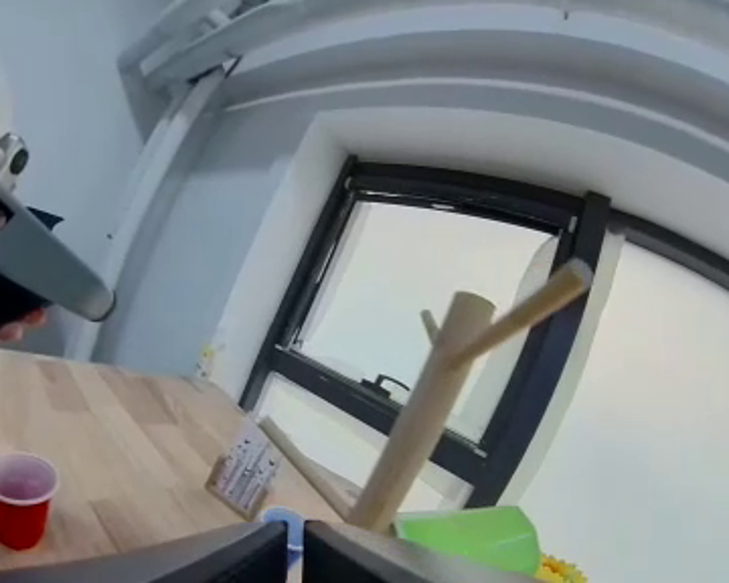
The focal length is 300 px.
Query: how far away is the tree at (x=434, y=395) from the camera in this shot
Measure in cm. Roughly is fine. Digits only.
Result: 13
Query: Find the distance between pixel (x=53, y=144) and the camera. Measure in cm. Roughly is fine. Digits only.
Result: 103
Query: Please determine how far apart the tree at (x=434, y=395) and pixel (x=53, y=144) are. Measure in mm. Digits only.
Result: 1943
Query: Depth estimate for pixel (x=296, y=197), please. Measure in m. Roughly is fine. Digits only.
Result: 1.13
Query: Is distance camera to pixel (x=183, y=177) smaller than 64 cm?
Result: no
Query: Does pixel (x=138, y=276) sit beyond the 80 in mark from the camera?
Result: no
